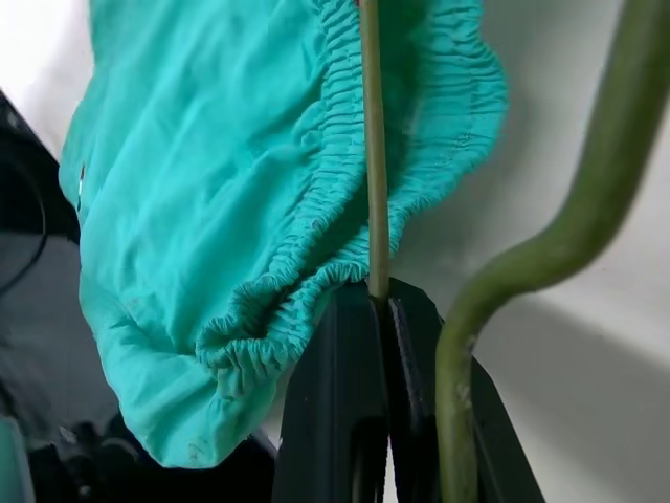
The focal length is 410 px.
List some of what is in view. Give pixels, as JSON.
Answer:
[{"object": "wire", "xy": [369, 157]}]

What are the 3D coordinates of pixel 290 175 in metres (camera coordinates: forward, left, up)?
(0.121, 0.011, 0.022)

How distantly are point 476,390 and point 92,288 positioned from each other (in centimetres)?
19.4

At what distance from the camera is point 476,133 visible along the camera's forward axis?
0.097m

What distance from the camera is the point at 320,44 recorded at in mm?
119

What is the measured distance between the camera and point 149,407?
0.133m

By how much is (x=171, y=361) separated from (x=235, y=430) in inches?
1.77

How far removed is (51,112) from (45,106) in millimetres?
13

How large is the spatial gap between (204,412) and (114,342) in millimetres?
72

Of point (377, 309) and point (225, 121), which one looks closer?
point (377, 309)

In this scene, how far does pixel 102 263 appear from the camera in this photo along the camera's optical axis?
19.8 cm

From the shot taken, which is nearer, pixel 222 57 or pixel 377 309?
pixel 377 309

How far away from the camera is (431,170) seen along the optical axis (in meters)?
0.103

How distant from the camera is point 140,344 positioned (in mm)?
162

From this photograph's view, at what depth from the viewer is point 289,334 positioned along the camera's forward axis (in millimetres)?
96

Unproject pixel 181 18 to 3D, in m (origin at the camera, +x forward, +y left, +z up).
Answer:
(0.183, 0.066, 0.104)

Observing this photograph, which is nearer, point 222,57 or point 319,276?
point 319,276

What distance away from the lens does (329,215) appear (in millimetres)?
101
